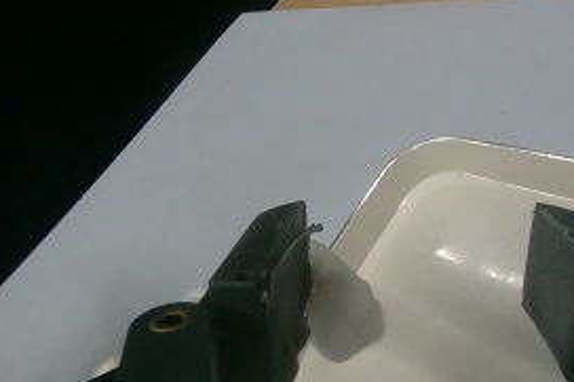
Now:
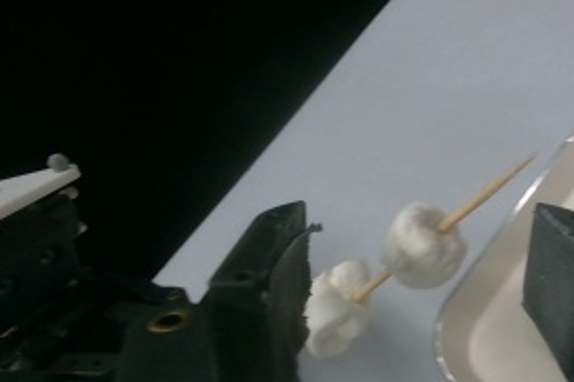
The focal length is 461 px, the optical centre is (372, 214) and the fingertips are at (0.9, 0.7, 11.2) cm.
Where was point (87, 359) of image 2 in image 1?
out of view
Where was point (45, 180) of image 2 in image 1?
out of view
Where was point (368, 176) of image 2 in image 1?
[206, 203]
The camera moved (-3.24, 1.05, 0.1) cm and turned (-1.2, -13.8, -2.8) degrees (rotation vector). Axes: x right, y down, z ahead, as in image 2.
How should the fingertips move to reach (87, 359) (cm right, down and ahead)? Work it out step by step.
Same point in image 1: out of view, so can't triangulate
Estimated depth ≈ 16.1 cm
Right of the camera ≈ -10.1 cm
Down from the camera ≈ 5.1 cm
Offset = (right, down, depth) - fingertips = (-10.1, 5.1, 16.1) - (0.9, 0.7, 11.2) = (-11.0, 4.4, 4.9) cm
If I closed now, would that point be between the fingertips? no
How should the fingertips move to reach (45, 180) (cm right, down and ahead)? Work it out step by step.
Same point in image 1: out of view, so can't triangulate
Estimated depth ≈ 16.8 cm
Right of the camera ≈ -12.1 cm
Down from the camera ≈ -1.3 cm
Offset = (right, down, depth) - fingertips = (-12.1, -1.3, 16.8) - (0.9, 0.7, 11.2) = (-13.0, -2.0, 5.6) cm
If I closed now, would that point be between the fingertips? no
